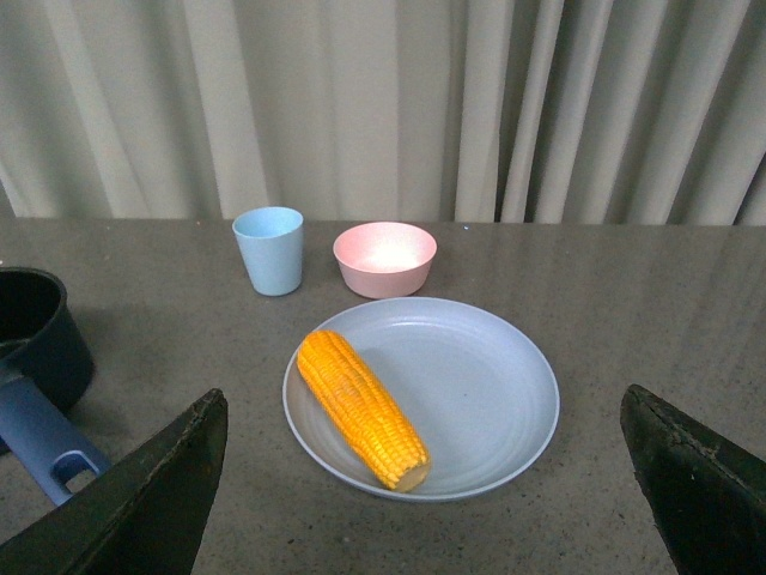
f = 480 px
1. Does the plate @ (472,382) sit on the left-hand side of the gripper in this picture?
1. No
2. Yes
1.
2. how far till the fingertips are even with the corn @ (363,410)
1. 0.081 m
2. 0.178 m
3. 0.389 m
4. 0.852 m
2.
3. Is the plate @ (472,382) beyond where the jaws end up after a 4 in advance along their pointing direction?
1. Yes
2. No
1.
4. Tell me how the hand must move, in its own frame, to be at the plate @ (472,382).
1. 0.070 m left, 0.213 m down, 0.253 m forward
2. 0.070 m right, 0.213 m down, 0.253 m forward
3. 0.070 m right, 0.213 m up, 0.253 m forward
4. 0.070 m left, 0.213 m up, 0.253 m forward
2.
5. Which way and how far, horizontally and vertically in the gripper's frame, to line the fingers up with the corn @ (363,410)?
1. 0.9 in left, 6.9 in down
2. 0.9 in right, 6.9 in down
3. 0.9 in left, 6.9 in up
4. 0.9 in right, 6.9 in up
1.
